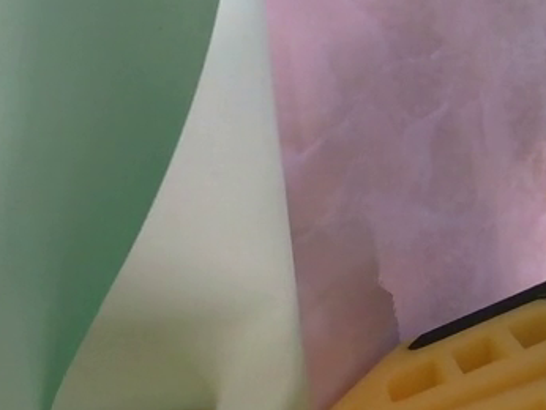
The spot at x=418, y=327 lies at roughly 14.2 cm from the camera.
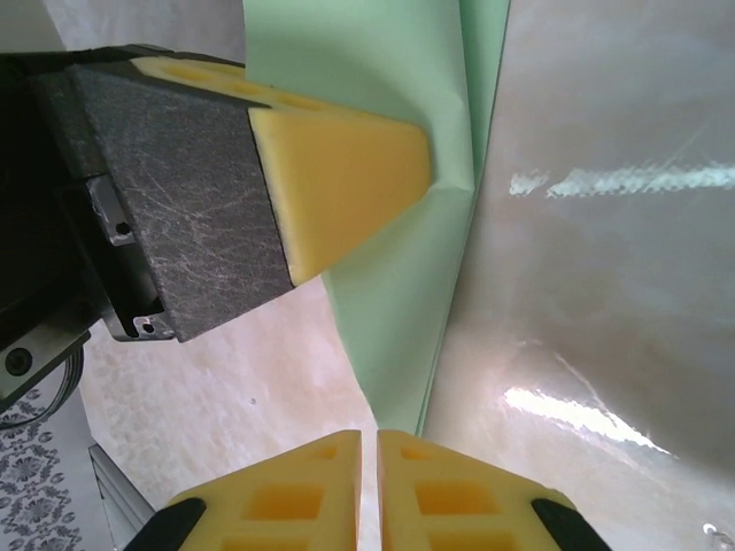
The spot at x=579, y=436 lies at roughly 10.1 cm from the camera.
